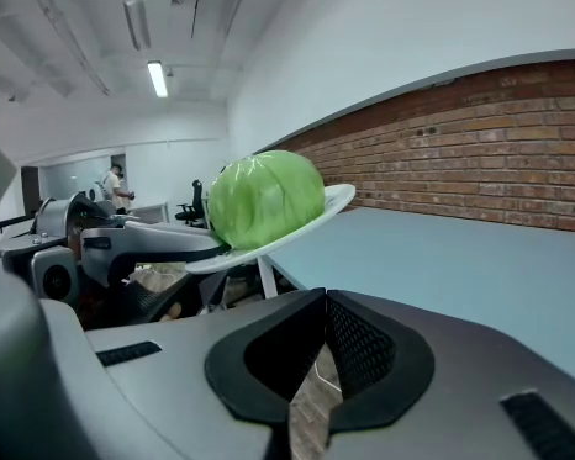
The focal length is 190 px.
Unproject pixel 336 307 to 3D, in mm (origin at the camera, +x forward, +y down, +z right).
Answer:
(97, 42, 25)

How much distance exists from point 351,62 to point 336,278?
1179mm

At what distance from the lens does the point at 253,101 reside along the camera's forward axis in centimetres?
229.0

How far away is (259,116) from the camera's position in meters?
2.170

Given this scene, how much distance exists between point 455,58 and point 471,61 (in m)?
0.069

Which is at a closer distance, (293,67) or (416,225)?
(416,225)

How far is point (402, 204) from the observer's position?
2.975ft

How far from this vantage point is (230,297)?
65.96 inches

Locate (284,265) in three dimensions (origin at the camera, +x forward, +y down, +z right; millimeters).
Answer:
(577, 109, -10)

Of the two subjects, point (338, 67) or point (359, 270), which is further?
point (338, 67)

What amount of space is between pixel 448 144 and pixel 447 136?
4.3 cm

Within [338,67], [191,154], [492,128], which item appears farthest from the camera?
[191,154]

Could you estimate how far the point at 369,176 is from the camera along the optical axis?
42.34 inches

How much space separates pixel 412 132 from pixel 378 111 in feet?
0.902

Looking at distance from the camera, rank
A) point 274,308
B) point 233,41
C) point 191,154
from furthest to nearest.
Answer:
point 191,154
point 233,41
point 274,308

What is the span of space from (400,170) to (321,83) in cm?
85.8

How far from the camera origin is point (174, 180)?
3.900m

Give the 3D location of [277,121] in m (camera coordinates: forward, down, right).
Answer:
(1.785, -1.138, -0.148)

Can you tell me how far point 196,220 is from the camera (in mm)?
3975

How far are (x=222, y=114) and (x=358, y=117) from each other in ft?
13.316

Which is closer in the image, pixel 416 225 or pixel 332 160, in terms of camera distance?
pixel 416 225

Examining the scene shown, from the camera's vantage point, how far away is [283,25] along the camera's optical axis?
4.192 ft

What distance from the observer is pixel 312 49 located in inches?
40.54
